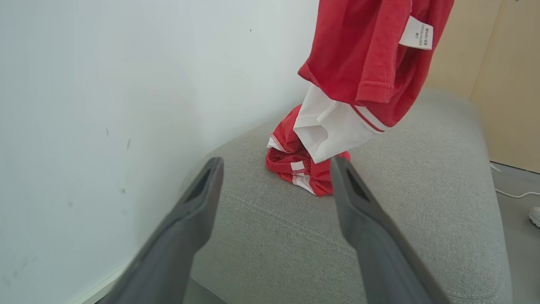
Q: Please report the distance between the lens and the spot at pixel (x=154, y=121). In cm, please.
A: approximately 55.5 centimeters
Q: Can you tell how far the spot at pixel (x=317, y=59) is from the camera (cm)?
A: approximately 28.1 centimeters
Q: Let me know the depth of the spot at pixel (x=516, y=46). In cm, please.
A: approximately 111.0 centimeters
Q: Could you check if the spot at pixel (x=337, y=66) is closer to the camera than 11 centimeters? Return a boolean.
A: false
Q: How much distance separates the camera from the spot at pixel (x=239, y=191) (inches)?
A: approximately 17.4 inches
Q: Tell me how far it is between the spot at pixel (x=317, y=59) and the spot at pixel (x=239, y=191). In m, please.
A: approximately 0.249 meters
